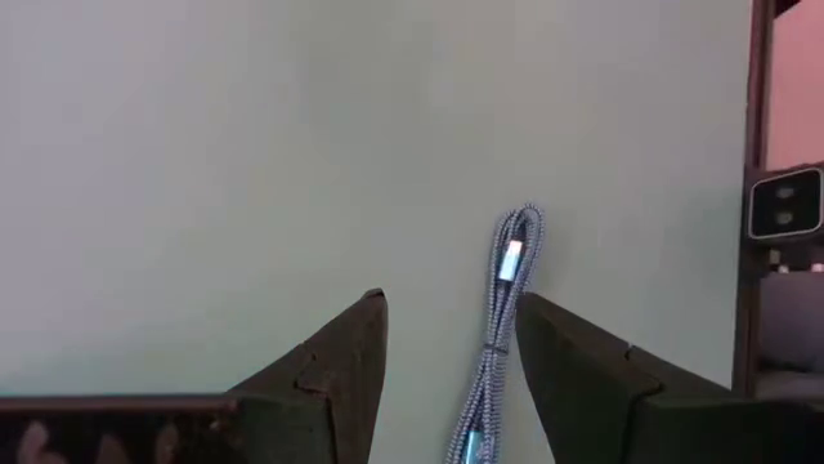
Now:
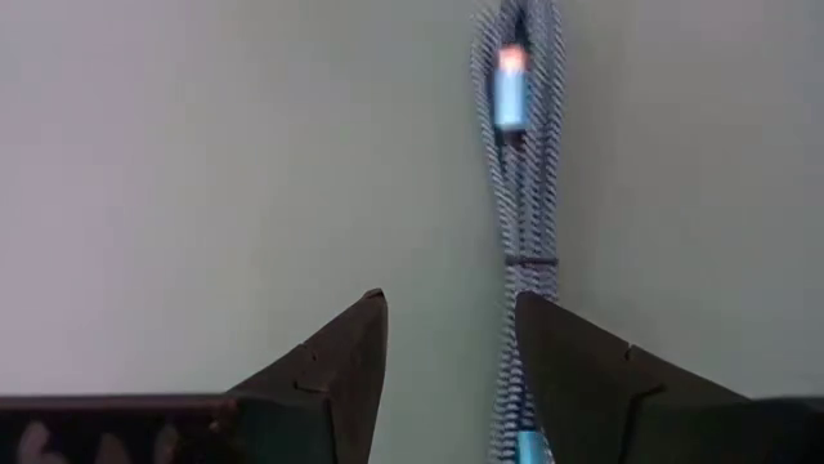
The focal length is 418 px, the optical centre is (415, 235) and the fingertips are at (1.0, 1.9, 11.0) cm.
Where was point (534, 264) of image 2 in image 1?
[500, 352]
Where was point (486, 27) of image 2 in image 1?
[506, 225]
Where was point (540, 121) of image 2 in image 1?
[520, 280]
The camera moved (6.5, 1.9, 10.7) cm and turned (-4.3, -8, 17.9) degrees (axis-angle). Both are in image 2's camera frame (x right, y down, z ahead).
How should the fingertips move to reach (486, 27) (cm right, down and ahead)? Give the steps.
Match in image 1: (506, 225)
Lens distortion: small
With the camera's turn undone = (506, 225) rotated by (4.3, 8, -17.9) degrees = (556, 155)
Parallax in y = 155 - 27 = 128 px
Pixels from centre = 155 - 235 = -80 px
Depth = (focal length × move down - pixels from centre × move ahead) / parallax = (418 × 1.9 - (-80) × 10.7) / 128 = (794.2 - (-856)) / 128 = 1650.2 / 128 = 12.9 cm
Right of the camera = (x - centre x) × depth / focal length = (486 - 415) × 12.9 / 418 = 2.2 cm
Down from the camera = (y - centre y) × depth / focal length = (27 - 235) × 12.9 / 418 = -6.4 cm
From the fingertips = (right, down, depth) - fingertips = (2.2, -6.4, 12.9) - (1.0, 1.9, 11.0) = (1.2, -8.3, 1.9) cm
If I closed now, would that point be between the fingertips? no
